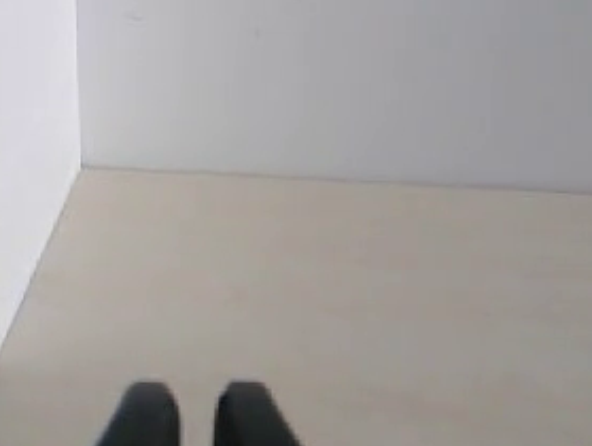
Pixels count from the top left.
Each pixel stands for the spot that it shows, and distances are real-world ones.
> What distance separates point <518, 298> from point <332, 332>?
11.4 centimeters
> From the camera, how far is point <332, 332>?
54.8 centimeters
> What distance is point <535, 179> from the camera at?
72.2 centimeters
> Could you estimate how far point <518, 298> is from the camera?
59.3 centimeters
> Can you tell if point <206, 442> is more than 88 centimeters away from the camera?
no
> Point <206, 442> and point <535, 179>: distance?
35.3 centimeters
> Point <548, 408> to point <380, 440>, how far?
8.5 centimeters
> Camera distance of point <548, 408>?
49.9 centimeters
